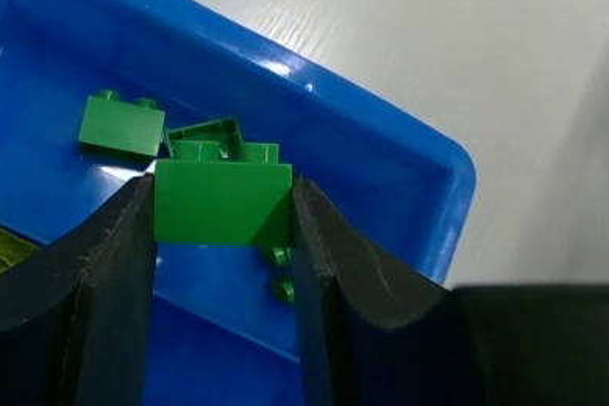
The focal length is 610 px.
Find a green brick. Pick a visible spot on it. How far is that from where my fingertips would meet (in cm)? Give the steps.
Where the fingertips would meet: pixel (223, 190), depth ≈ 14.9 cm
Green brick: pixel (114, 125), depth ≈ 23.9 cm
Ahead = object depth - fingertip depth = 23.9 - 14.9 = 9.0 cm
Right of the fingertips ≈ -4.6 cm
Down from the fingertips ≈ -1.4 cm
Distance = sqrt(ahead^2 + right^2 + down^2) = sqrt(9.0^2 + (-4.6)^2 + (-1.4)^2) = 10.2 cm
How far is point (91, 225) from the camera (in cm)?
10.9
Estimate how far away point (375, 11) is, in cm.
31.4
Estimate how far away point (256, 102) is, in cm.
23.5
